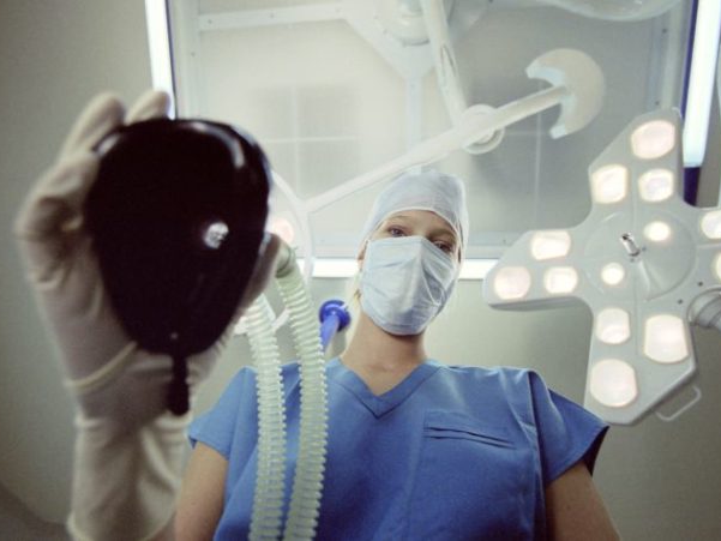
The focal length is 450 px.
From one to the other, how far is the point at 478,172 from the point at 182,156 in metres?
0.95

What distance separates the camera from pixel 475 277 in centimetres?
118

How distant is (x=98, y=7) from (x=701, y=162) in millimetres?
1512

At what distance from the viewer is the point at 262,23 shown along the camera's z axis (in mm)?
1188

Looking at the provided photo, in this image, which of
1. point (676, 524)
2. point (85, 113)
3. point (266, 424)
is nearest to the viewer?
point (85, 113)

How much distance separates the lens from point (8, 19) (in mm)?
1126

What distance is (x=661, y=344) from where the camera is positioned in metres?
0.80

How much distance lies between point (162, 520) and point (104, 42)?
1162 millimetres

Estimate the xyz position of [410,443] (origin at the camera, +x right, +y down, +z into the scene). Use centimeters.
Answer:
(9, 30, 78)

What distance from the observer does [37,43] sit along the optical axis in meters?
1.14

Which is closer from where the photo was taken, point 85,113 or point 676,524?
point 85,113

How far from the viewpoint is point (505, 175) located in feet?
3.86

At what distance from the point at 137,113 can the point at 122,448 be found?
316 mm

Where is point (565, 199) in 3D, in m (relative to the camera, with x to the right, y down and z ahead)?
(0.54, -0.18, 1.17)

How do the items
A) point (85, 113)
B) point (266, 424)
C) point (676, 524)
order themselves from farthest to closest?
point (676, 524) > point (266, 424) > point (85, 113)

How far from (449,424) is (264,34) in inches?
41.9

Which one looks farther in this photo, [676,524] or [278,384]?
[676,524]

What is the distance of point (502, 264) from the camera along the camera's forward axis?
97cm

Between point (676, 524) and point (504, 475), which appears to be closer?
point (504, 475)

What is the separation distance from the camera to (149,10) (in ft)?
3.75

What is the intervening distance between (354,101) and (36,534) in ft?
4.62

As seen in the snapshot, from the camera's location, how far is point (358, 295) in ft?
3.52

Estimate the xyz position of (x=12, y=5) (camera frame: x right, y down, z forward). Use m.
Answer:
(-0.85, -0.65, 1.12)
